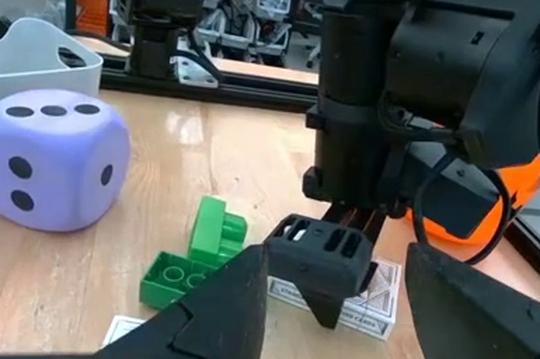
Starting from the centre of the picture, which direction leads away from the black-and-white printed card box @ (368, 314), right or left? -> left
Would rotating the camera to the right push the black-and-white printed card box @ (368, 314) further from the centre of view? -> no
